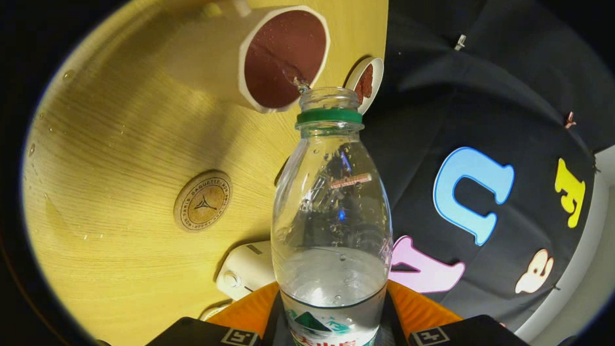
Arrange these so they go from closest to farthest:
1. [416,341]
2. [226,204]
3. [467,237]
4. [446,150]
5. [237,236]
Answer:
[416,341]
[226,204]
[237,236]
[467,237]
[446,150]

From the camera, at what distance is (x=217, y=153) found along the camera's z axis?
27.8 cm

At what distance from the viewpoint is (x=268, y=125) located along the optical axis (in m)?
0.351

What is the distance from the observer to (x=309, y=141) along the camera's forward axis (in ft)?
0.331

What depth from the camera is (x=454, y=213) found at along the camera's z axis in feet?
1.750

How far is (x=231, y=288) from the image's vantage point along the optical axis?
1.027 feet

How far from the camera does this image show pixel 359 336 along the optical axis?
8.3cm

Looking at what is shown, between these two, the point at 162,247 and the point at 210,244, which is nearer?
the point at 162,247

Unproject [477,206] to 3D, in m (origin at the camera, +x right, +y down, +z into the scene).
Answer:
(0.533, 0.112, 0.517)

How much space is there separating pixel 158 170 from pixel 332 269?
22.5cm

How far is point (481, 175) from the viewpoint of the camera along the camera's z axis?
1.752 feet

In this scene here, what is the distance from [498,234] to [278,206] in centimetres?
76.5

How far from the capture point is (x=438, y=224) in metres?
0.540

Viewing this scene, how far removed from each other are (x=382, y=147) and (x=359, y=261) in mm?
613

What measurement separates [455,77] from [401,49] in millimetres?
261

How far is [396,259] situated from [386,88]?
0.674m

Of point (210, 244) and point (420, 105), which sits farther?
point (420, 105)

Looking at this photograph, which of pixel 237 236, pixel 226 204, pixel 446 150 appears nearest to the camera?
pixel 226 204

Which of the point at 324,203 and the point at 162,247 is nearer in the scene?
the point at 324,203

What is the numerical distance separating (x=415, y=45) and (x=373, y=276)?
98.1 centimetres

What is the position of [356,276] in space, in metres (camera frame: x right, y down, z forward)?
(0.021, 0.054, 0.085)

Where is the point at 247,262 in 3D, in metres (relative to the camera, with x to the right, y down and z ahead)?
(-0.106, 0.170, 0.326)

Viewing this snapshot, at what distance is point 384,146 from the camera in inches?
25.36
